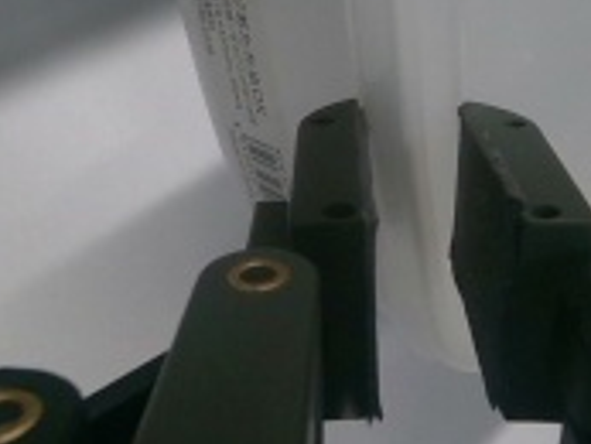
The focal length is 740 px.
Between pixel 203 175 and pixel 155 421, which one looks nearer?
pixel 155 421

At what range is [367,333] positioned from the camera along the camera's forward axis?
0.269 ft

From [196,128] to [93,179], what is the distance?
0.031m

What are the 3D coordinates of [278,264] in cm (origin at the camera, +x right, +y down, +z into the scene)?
(-0.2, 0.4, 7.6)

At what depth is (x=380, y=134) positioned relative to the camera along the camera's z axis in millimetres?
110

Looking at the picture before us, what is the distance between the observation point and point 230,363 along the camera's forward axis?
0.207 feet

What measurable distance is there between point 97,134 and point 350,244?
13.1 cm

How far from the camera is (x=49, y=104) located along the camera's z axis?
19.7 centimetres

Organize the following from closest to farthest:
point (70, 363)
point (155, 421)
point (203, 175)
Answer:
point (155, 421)
point (70, 363)
point (203, 175)

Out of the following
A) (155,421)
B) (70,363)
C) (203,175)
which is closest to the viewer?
(155,421)

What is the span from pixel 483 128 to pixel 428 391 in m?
0.100

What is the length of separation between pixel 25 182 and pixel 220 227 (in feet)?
0.156

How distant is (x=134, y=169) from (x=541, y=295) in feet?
0.439

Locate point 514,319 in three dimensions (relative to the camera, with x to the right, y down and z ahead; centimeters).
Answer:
(2.5, 1.1, 8.2)

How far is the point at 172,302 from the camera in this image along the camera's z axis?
7.02 inches

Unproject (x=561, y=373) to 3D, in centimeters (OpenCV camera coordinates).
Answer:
(3.0, 1.7, 8.3)

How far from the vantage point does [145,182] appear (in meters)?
0.192

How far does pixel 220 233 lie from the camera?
0.190 m

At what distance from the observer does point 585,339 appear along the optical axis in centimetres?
7.1

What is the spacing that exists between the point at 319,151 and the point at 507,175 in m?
0.024

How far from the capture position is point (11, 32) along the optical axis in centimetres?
20.5
